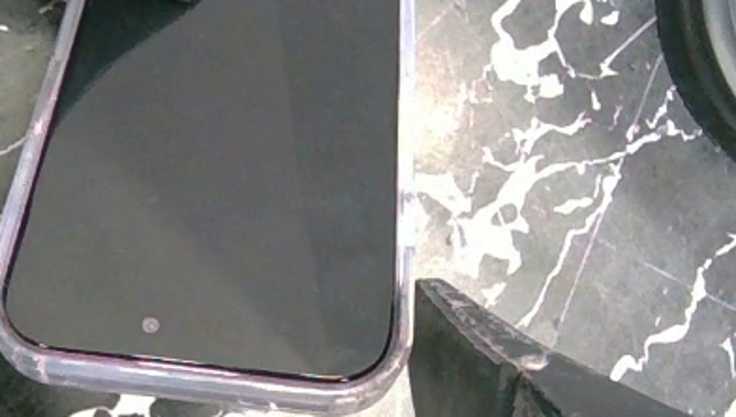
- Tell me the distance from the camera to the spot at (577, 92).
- From where the picture was taken, the spot at (577, 92) is about 25.5 cm away.
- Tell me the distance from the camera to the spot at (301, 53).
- From where the picture was taken, the spot at (301, 53) is about 17.0 cm away.
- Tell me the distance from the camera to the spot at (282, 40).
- From where the picture was taken, the spot at (282, 40) is about 17.0 cm away.
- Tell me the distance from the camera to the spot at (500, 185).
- From where the picture was taken, the spot at (500, 185) is about 24.4 cm away.
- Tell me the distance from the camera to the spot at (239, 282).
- From where the picture was taken, the spot at (239, 282) is about 14.2 cm away.
